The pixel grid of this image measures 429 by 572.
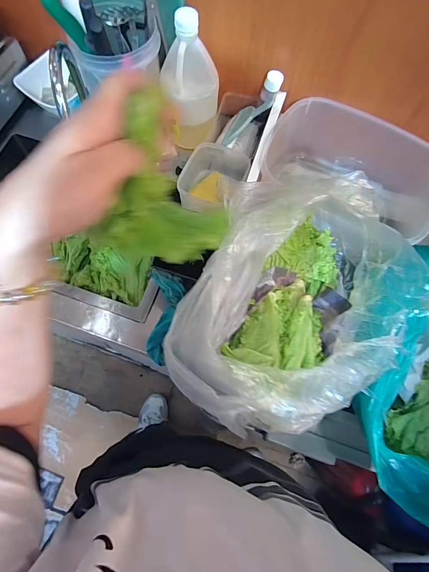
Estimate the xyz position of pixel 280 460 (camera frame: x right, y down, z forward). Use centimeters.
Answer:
(23.9, 64.7, 124.5)

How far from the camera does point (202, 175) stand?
2.349 feet

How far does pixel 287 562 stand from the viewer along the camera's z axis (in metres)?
0.219

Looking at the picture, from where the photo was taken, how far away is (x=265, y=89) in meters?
0.661

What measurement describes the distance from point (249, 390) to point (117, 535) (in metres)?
0.194

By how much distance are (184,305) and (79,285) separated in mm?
337

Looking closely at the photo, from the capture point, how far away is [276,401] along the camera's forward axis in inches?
14.28

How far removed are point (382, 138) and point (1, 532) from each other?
33.79 inches

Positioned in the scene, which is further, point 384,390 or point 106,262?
point 106,262

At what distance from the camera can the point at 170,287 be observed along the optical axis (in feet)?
1.894

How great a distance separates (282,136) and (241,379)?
59.0cm

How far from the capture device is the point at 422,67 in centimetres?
58.2

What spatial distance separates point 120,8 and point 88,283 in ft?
1.660

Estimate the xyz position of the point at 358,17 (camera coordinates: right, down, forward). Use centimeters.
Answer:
(23.8, -44.8, 54.1)

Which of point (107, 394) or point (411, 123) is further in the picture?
point (107, 394)

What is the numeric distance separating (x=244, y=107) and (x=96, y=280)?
0.521m

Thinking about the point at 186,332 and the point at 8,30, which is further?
the point at 8,30

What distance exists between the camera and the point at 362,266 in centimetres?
51.7

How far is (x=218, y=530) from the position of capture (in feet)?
0.744

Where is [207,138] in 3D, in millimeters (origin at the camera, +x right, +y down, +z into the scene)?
(-18, -327, 708)

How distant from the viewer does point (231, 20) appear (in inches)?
23.40

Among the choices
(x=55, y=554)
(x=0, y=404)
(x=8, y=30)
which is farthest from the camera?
(x=8, y=30)

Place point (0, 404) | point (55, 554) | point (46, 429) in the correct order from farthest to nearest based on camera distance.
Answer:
point (46, 429)
point (0, 404)
point (55, 554)
